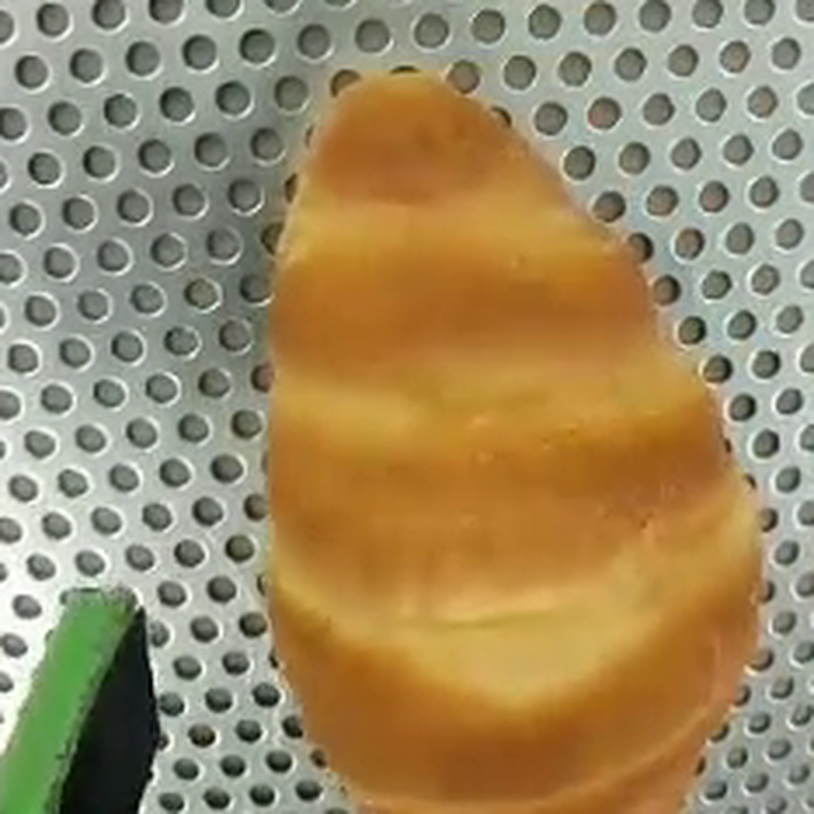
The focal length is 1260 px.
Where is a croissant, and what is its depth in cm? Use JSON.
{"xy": [499, 506], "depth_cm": 14.7}
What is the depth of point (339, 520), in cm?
15.0
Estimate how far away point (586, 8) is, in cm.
17.7
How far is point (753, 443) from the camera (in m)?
0.200
